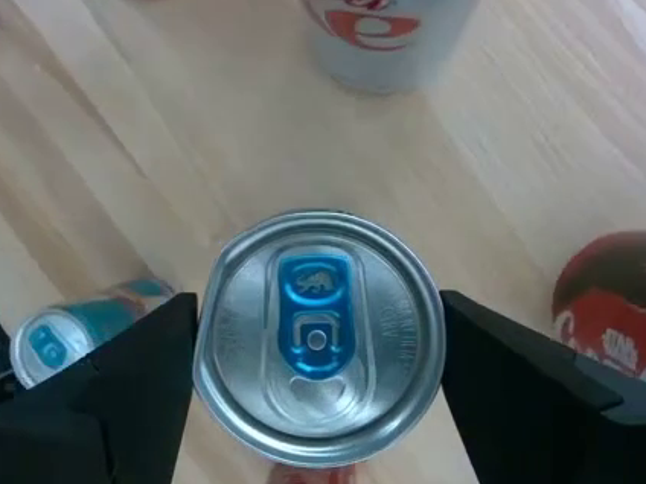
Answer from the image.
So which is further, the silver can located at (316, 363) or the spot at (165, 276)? spot at (165, 276)
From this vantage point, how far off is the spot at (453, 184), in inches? 9.0
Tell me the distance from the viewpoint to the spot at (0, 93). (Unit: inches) 15.6
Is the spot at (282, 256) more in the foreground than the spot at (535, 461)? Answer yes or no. No
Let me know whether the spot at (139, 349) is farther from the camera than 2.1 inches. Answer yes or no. Yes
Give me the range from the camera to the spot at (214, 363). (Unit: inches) 3.9
